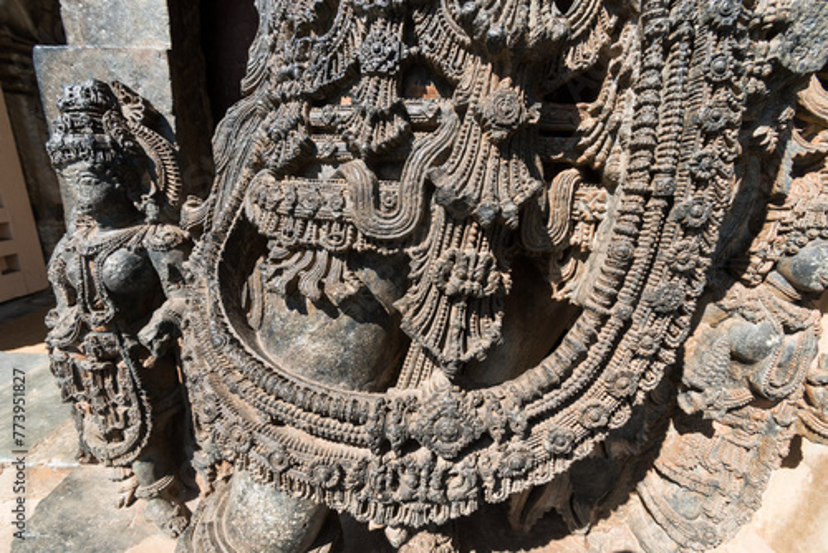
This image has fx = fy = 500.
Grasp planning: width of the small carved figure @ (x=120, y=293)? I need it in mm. 175mm
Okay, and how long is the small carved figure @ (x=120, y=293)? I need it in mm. 620mm
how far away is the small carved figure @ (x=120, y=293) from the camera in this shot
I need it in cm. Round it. 67cm
